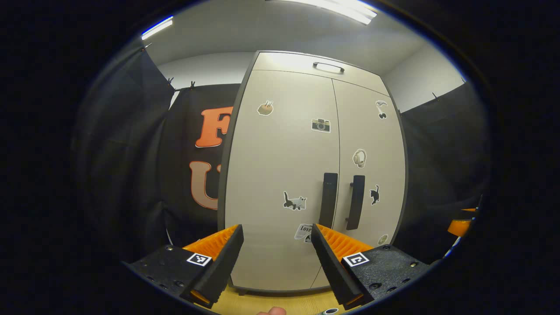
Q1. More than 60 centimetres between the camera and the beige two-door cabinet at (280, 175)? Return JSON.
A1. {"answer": false}

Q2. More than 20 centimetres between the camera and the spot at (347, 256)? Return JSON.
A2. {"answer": false}

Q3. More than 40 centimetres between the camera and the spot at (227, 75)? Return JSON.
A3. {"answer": true}

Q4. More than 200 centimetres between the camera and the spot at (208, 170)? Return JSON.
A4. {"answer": false}

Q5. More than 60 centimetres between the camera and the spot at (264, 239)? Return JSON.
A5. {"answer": false}

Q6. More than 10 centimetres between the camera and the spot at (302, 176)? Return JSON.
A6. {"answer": true}

